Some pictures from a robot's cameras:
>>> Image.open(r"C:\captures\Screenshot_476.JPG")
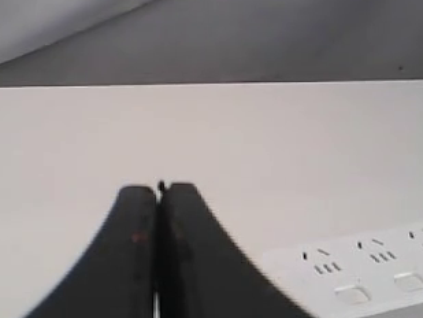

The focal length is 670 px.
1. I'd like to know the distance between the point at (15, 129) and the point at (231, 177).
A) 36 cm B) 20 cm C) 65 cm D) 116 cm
B
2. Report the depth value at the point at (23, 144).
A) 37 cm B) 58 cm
B
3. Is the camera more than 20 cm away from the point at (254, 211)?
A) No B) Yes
B
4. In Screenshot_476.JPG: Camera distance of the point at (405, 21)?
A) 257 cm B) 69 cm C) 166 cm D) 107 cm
D
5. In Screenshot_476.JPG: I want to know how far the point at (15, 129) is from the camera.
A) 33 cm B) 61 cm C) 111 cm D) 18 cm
B
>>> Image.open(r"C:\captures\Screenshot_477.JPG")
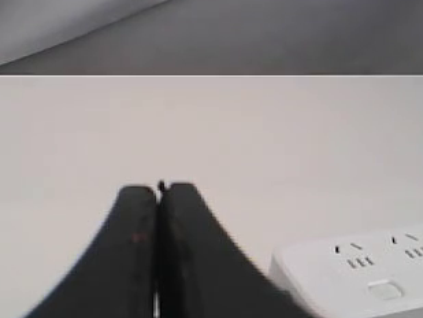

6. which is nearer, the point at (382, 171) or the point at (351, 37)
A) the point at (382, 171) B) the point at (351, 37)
A
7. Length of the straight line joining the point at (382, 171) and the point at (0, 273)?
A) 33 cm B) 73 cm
A
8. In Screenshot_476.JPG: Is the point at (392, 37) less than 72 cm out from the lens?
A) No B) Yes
A
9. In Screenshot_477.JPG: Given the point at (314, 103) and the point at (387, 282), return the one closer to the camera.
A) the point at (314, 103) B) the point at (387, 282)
B
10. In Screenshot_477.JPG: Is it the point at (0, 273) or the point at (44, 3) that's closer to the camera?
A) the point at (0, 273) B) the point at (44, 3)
A
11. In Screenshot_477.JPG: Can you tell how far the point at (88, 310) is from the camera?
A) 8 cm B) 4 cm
A
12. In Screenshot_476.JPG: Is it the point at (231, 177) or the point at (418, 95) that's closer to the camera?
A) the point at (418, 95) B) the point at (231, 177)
B
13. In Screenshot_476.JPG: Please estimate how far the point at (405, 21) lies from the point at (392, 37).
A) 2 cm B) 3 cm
B
